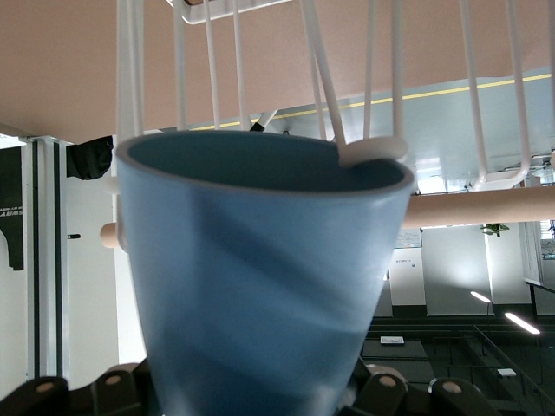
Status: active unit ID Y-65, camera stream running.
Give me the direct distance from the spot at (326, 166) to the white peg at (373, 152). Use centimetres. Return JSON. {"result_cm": 2.0}
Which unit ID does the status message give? Y-65
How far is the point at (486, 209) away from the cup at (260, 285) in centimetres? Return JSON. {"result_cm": 10.2}
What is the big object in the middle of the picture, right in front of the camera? It is a blue cup.
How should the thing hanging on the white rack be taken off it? Support it, then ease its rim off the prong.
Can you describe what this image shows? A blue cup is seen close up against a white wire rack, with an indoor space that appears upside down behind it and dark gripper parts along the bottom edge.
